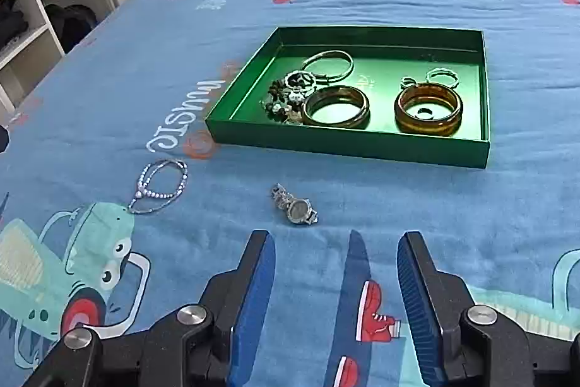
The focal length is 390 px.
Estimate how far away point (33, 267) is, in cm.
34.2
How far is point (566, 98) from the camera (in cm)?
40.3
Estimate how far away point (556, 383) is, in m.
0.058
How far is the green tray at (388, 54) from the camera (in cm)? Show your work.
True size ≈ 30.9 cm
Opposite edges: (237, 77), (487, 100)
Size in pixels = √((487 − 237)² + (100 − 77)²) = 251 px
Distance from the camera = focal length × true size / size in pixels = 390 × 30.9 / 251 = 48.0 cm
